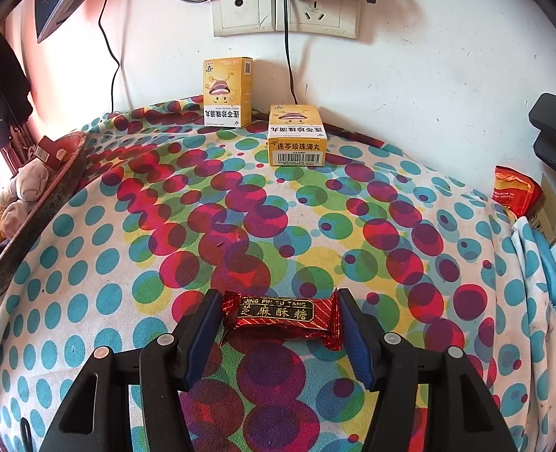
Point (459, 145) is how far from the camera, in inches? 7.0in
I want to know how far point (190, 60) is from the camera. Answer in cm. 24.3cm
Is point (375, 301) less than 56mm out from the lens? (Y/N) N
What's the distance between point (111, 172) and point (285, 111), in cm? 19.0cm
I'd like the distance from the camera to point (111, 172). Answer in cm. 18.6cm
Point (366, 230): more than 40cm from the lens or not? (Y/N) N
